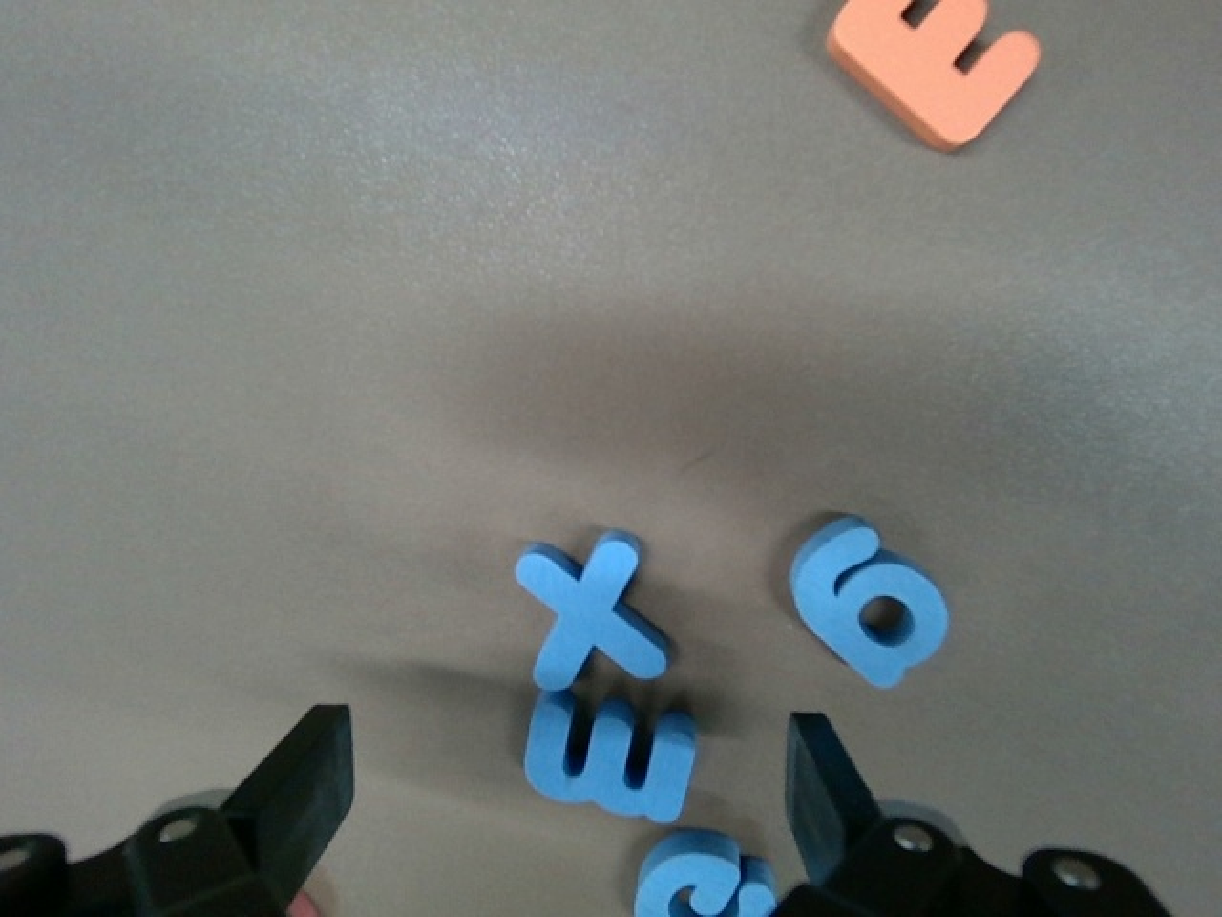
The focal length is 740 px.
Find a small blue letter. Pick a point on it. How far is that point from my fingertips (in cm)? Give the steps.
Where the fingertips would meet: pixel (570, 746), depth ~ 16.4 cm
Small blue letter: pixel (842, 572), depth ~ 15.2 cm
Forward = object depth - fingertip depth = 15.2 - 16.4 = -1.2 cm
Right of the fingertips ~ 5.7 cm
Down from the fingertips ~ -4.1 cm
Total distance = sqrt(forward**2 + right**2 + down**2) = sqrt((-1.2)**2 + 5.7**2 + (-4.1)**2) = 7.1 cm
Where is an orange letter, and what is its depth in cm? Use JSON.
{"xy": [902, 62], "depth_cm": 12.4}
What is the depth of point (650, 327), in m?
0.147
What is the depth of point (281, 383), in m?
0.156
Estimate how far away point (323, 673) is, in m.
0.172
